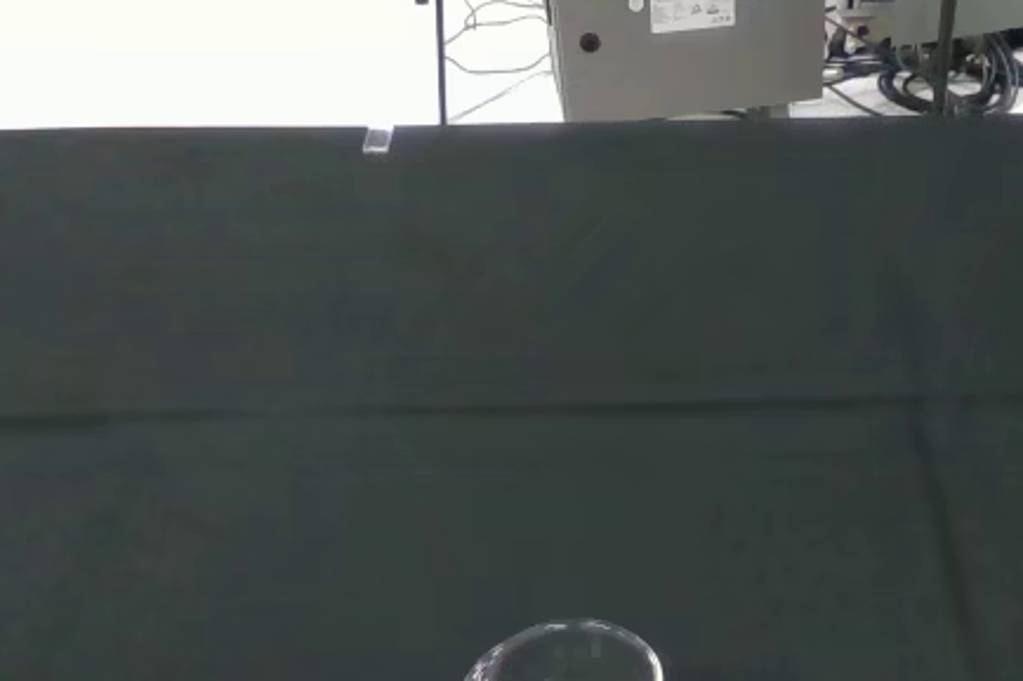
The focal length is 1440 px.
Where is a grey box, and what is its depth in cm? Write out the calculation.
Pixel: (680, 5)
Endpoints: (550, 9), (821, 9)
Size in pixels = 821 − 550 = 271 px
Actual size ≈ 37.3 cm
Distance from the camera = focal length × actual size / size in pixels = 1440 × 37.3 / 271 = 198.2 cm
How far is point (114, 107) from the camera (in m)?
2.280
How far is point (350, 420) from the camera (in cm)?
79.8
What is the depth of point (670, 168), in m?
1.014
